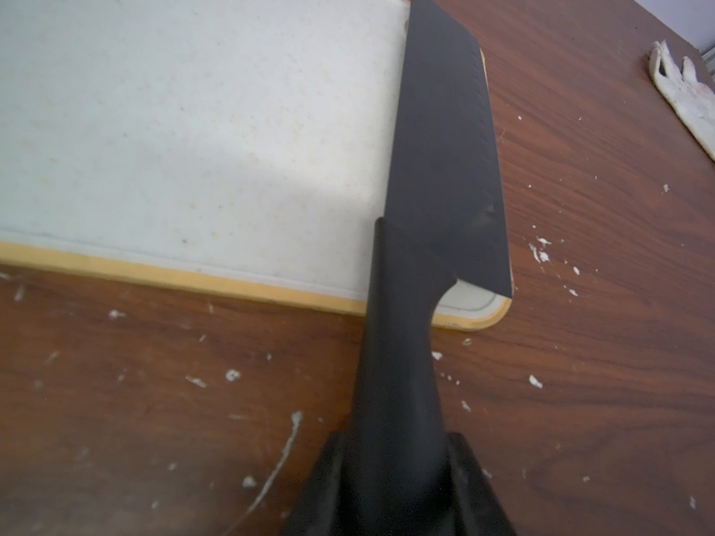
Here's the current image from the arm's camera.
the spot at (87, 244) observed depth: 97mm
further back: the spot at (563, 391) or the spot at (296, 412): the spot at (563, 391)
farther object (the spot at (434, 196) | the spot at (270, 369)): the spot at (434, 196)
